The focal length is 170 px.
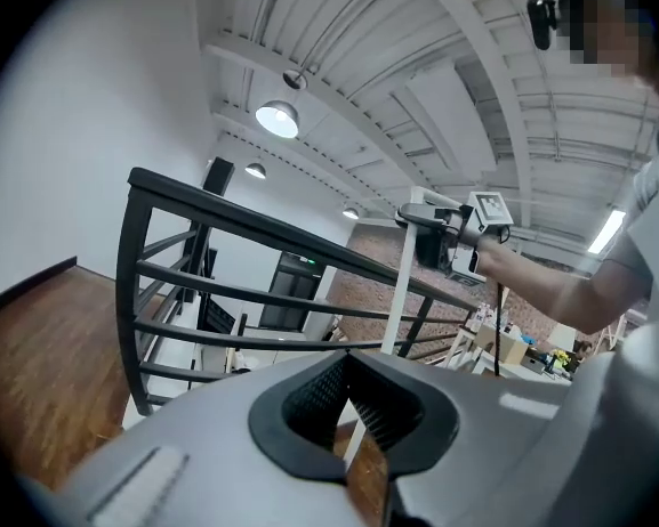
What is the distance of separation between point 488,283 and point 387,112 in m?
3.702

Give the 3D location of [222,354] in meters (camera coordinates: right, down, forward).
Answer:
(-2.903, 2.392, 3.929)

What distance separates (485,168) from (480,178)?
25.0 centimetres

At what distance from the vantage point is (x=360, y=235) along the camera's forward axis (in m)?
6.781

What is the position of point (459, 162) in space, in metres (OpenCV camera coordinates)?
(1.688, -1.361, 1.734)

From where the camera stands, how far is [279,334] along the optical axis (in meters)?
6.594

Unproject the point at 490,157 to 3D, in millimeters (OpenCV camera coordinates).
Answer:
(1863, -1278, 1356)

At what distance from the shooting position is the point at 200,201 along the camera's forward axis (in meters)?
0.369

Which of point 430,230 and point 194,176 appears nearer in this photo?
point 430,230

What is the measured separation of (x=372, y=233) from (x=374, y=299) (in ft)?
8.148

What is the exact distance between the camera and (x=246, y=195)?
479.6 cm

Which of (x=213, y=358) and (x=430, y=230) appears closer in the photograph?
(x=430, y=230)

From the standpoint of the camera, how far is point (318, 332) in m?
6.743

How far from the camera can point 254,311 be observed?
6.035 metres

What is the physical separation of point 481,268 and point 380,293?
5.173 metres

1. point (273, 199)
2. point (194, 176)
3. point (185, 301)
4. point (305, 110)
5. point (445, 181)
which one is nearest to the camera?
point (185, 301)

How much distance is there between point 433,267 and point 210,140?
5.422m

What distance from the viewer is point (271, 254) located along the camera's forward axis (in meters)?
5.738

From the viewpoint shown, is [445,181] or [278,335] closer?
[445,181]

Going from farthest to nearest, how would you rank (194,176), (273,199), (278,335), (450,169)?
(278,335) > (273,199) > (194,176) > (450,169)

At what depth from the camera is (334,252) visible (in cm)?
58.0

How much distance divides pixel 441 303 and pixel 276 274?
542.9 centimetres

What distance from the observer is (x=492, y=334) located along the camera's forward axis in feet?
2.261
